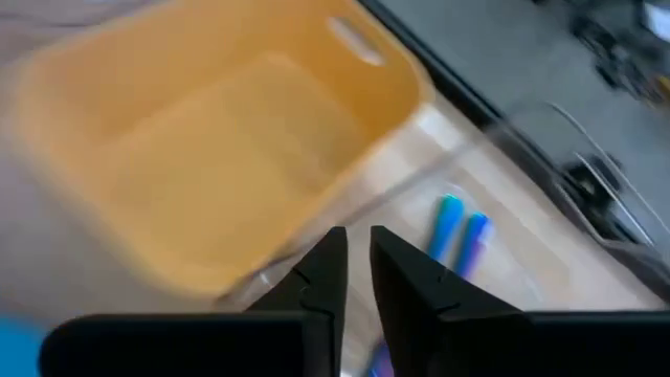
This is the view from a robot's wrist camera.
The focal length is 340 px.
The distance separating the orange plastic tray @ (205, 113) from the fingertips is 19 centimeters.
